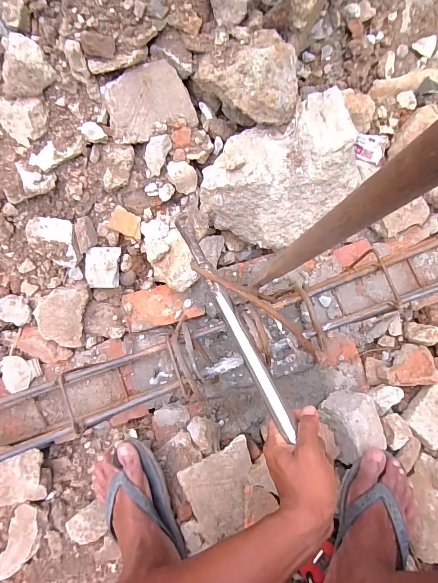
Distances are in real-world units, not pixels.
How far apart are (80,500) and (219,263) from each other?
0.503 metres

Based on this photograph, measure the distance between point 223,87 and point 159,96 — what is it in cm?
11.1

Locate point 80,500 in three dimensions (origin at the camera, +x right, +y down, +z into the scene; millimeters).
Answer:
(-248, 376, 615)

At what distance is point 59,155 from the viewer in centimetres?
55.9

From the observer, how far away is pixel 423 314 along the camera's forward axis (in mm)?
665

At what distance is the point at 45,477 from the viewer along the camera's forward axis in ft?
2.020

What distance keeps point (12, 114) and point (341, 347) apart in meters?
0.678

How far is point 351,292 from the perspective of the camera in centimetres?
64.8

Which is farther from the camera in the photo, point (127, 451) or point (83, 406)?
point (83, 406)

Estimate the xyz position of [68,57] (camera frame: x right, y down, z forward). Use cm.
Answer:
(-22.0, -34.1, 50.0)

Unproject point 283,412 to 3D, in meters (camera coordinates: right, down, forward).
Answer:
(0.080, 0.149, 0.423)

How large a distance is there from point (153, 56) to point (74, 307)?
0.428 m

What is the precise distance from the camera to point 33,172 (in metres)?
0.558

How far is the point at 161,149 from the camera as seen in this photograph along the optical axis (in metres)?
0.571

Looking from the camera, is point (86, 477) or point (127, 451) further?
point (86, 477)

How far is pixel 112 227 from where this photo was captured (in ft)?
2.034

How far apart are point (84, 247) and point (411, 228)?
60.0 centimetres

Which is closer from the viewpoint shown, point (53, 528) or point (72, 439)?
point (53, 528)

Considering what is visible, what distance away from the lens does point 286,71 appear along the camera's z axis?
1.647 ft

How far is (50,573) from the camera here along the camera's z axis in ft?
1.816

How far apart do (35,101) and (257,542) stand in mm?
646
